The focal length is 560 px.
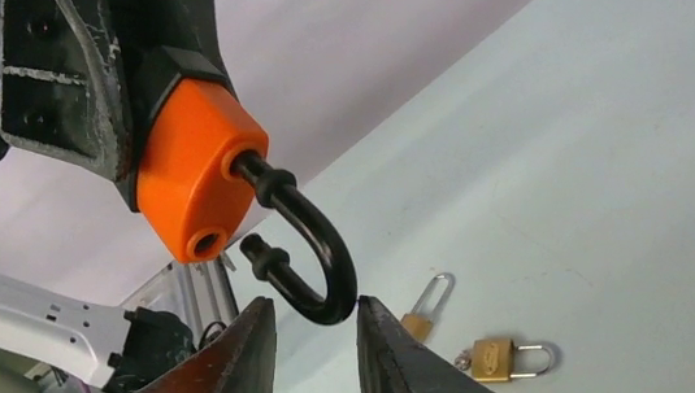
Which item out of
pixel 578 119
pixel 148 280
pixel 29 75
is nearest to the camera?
pixel 29 75

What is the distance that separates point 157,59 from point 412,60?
0.710 m

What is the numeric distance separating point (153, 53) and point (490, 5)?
2.501 feet

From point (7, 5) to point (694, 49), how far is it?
593 mm

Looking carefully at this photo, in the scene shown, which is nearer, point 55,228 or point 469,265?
point 469,265

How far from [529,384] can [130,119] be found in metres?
0.387

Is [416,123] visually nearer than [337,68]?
Yes

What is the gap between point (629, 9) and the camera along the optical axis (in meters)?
0.654

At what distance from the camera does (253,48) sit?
73.6cm

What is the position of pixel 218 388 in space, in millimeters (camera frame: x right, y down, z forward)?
(-19, 29, 81)

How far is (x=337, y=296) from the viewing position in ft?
0.402

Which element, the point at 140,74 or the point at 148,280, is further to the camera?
the point at 148,280

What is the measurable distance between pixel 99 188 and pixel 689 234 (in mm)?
680

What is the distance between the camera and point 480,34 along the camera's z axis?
2.768 ft

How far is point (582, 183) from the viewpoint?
53.1 centimetres

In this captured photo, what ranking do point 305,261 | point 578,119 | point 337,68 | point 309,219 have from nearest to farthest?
point 309,219 → point 578,119 → point 305,261 → point 337,68

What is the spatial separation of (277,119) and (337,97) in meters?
0.091

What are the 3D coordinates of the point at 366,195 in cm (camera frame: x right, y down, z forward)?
(2.3, 0.0, 69.5)

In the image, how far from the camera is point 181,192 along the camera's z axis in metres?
0.134

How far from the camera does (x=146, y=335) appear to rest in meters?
0.507

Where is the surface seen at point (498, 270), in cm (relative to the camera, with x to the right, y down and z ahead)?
(13.7, 6.9, 51.7)

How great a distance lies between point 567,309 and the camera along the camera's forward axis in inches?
17.98

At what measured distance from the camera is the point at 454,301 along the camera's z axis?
52.1 cm
